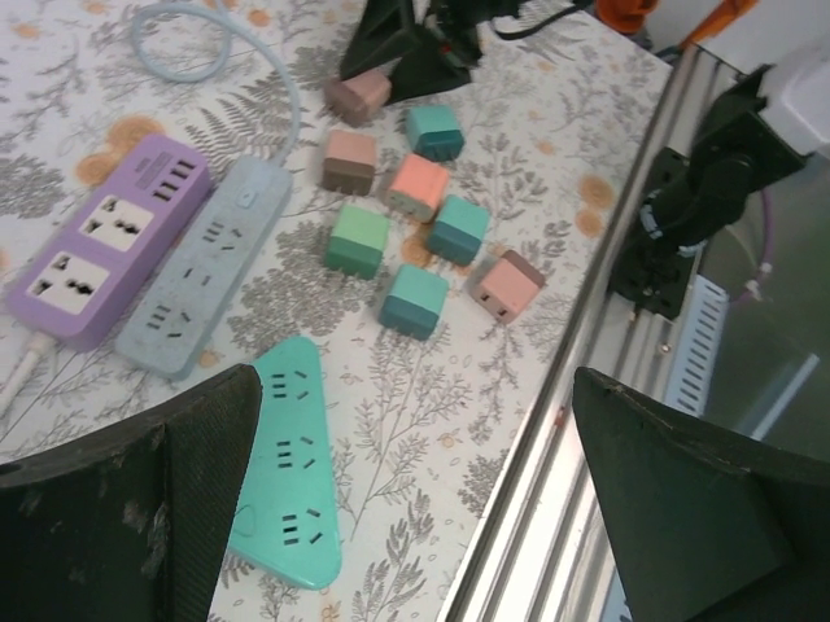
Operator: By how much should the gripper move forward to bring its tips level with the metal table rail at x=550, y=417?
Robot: ~4.3 inches
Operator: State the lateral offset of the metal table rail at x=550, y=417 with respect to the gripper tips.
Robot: 4.2 inches right
